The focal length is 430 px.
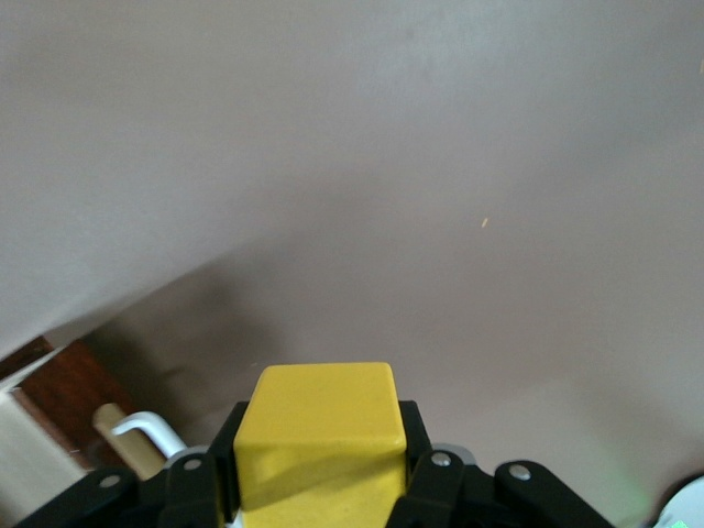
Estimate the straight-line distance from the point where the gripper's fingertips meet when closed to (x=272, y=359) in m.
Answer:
0.36

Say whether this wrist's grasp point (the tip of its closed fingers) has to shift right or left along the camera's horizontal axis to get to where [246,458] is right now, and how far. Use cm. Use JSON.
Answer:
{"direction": "left", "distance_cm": 1.9}

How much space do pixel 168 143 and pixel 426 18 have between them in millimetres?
280

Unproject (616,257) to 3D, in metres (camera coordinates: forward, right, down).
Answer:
(0.462, 0.287, -0.009)

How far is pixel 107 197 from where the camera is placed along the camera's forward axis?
17.71 inches

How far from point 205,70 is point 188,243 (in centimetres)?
17.7

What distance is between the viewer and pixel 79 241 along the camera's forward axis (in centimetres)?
46.5

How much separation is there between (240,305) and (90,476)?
38.6 cm

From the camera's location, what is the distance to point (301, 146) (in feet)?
1.41

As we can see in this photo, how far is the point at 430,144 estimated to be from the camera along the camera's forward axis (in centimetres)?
42.9

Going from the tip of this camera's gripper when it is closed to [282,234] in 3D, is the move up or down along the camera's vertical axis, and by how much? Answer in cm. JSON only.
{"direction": "up", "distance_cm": 9.3}

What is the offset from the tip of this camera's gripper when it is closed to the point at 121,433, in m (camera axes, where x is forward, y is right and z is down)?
(0.206, -0.194, 0.088)

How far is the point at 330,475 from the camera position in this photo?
0.12 meters

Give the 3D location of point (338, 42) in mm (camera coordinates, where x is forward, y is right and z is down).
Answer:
(401, -16, -211)

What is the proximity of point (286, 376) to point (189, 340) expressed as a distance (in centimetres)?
39.3

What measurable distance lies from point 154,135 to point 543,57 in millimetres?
390

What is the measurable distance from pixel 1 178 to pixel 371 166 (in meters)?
0.39

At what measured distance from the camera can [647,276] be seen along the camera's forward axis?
468 millimetres

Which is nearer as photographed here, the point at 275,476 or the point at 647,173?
the point at 275,476

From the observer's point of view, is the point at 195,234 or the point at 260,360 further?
the point at 260,360

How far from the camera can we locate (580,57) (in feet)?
1.31

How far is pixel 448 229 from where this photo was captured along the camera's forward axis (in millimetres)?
456

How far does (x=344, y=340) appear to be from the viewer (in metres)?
0.50

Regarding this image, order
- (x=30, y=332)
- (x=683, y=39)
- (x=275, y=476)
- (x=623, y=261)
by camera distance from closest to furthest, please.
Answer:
(x=275, y=476)
(x=683, y=39)
(x=623, y=261)
(x=30, y=332)

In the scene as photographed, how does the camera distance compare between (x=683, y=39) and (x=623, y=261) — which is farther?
(x=623, y=261)

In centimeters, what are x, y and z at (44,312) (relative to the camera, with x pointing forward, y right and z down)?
(49.3, -36.3, 5.5)

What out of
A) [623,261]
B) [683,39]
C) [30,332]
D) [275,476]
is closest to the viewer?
[275,476]
